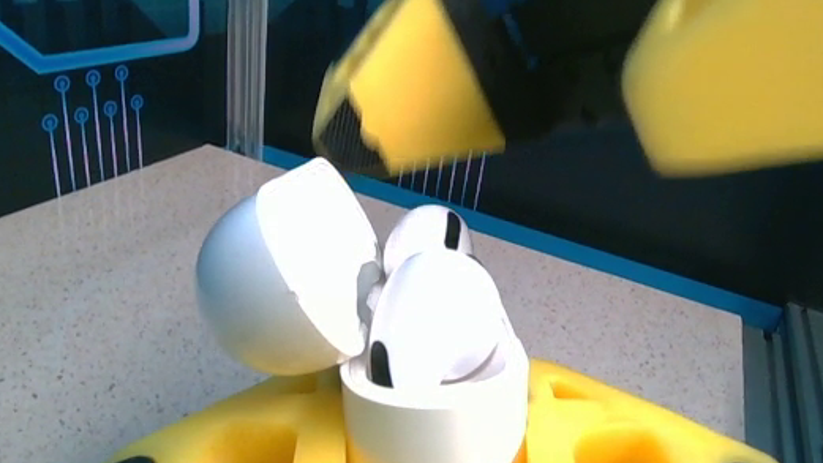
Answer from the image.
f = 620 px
Looking at the picture, what's the actual width of the earbud at (438, 313)? Tell me briefly. 1.4 cm
Give the depth of the earbud at (438, 313) relative to the camera. Tell me briefly. Its depth is about 6.5 cm.
